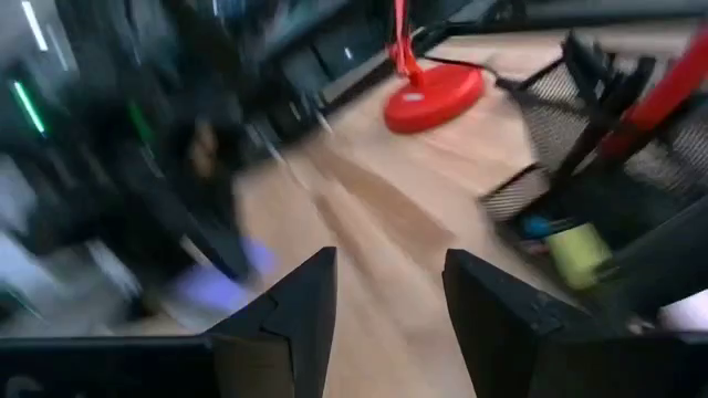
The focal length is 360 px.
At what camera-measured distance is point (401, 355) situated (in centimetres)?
24.2

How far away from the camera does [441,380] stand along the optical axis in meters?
0.217

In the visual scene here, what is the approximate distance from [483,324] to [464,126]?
15.58 inches

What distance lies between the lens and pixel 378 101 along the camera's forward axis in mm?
640

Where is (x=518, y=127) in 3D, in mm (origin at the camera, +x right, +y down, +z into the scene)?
(171, -79, 391)

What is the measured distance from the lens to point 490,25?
658mm

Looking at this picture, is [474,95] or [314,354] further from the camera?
[474,95]

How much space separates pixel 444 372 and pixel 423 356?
0.058 ft

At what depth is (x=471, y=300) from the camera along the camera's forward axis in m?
0.085

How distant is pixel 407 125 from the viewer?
483mm

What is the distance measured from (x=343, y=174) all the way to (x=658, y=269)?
1.187ft

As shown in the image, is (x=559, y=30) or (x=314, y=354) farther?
(x=559, y=30)

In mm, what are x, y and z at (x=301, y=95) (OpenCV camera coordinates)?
(-112, -202, 696)

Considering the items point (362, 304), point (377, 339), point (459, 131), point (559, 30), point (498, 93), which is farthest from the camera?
point (559, 30)

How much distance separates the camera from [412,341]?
247 millimetres

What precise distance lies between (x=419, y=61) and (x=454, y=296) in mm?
706

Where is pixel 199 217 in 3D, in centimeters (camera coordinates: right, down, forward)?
(-11.2, 1.2, 25.4)

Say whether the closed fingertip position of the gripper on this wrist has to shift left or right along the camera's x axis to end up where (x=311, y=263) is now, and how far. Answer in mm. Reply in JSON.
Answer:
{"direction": "left", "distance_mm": 23}

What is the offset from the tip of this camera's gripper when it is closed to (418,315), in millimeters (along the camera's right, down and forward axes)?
(31, 64, 150)

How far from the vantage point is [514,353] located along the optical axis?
0.067 metres

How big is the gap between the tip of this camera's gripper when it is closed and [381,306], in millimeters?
184

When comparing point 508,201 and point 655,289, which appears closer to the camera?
point 655,289

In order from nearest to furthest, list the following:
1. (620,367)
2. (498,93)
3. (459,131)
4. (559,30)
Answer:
(620,367)
(459,131)
(498,93)
(559,30)

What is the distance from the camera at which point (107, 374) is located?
3.7 centimetres

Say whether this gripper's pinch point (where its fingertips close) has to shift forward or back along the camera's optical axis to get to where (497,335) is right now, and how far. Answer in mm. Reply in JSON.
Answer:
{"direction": "back", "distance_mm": 36}

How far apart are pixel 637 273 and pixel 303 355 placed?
0.576 feet

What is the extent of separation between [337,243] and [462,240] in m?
0.129
